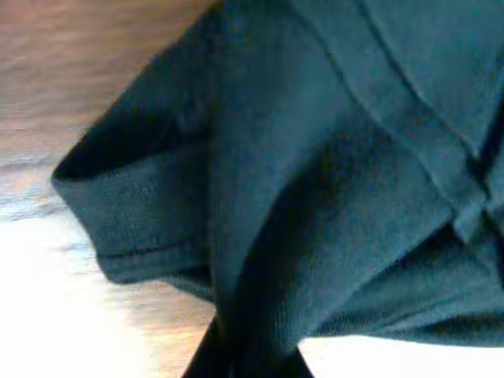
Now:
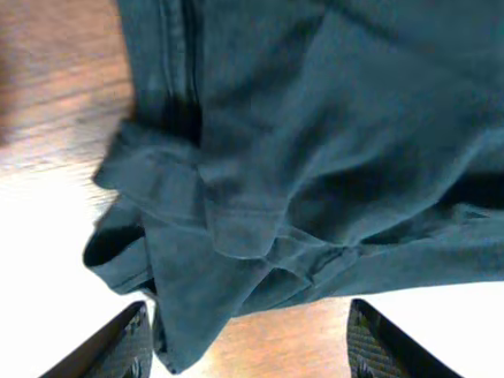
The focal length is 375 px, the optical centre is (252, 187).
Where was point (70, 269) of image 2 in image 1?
out of view
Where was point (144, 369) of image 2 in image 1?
on the gripper
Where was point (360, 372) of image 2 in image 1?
on the gripper
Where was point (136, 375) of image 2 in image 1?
on the gripper
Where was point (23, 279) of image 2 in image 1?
out of view
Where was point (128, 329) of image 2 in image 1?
on the gripper
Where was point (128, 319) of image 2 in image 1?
on the gripper
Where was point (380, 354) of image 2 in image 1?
on the gripper
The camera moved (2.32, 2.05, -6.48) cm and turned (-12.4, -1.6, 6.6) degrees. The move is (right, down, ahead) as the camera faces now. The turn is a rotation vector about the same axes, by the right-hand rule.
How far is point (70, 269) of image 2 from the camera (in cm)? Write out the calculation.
Match in image 1: out of view, so can't triangulate
Depth by eye ≈ 19.2 cm
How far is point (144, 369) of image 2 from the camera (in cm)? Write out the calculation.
Match in image 1: it moves with the camera, so can't triangulate
Depth by eye ≈ 8.9 cm
